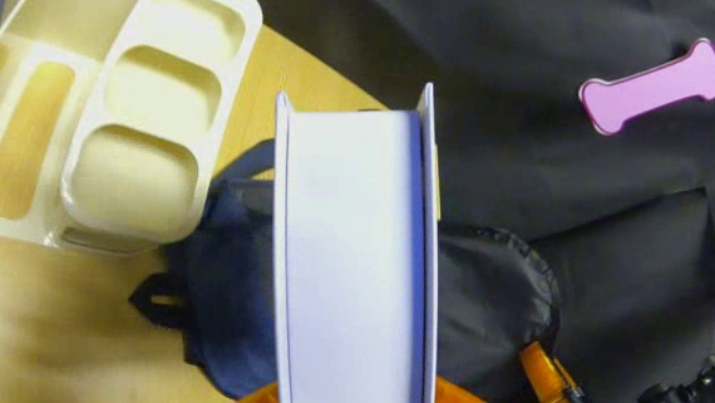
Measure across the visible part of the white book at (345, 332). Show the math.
Physical size: about 4.2 cm
Edge pixels: (276, 332), (435, 332)
Size in pixels = 435 - 276 = 159 px
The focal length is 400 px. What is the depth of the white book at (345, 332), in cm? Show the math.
Depth = focal length * physical size / size in pixels = 400 * 4.2 / 159 = 10.6 cm
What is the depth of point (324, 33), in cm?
56.8
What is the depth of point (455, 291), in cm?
40.3
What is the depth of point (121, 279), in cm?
34.2
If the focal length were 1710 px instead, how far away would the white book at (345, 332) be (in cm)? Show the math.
Depth = focal length * physical size / size in pixels = 1710 * 4.2 / 159 = 45.2 cm
